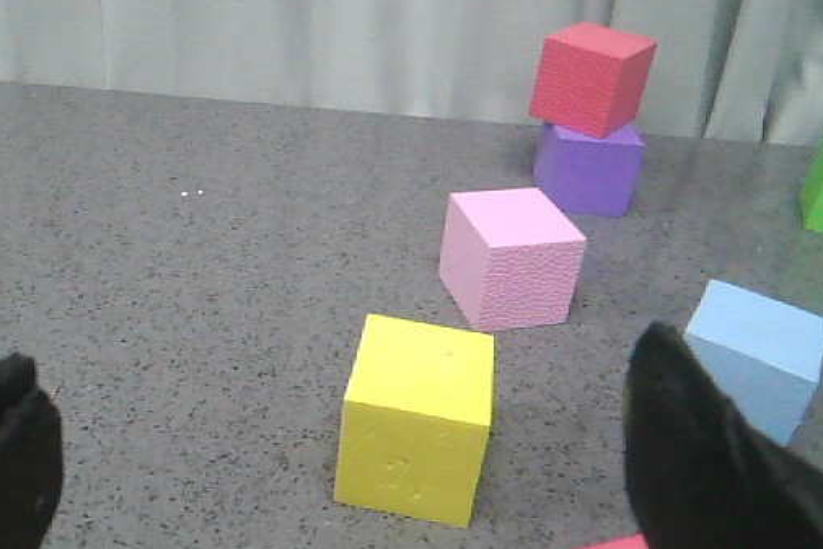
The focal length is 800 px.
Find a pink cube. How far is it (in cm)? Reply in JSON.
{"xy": [512, 250], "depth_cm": 44.2}
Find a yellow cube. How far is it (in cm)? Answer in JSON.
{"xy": [418, 399], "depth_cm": 32.7}
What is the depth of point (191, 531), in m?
0.338
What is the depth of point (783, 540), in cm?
7.3
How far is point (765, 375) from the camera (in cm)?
37.2
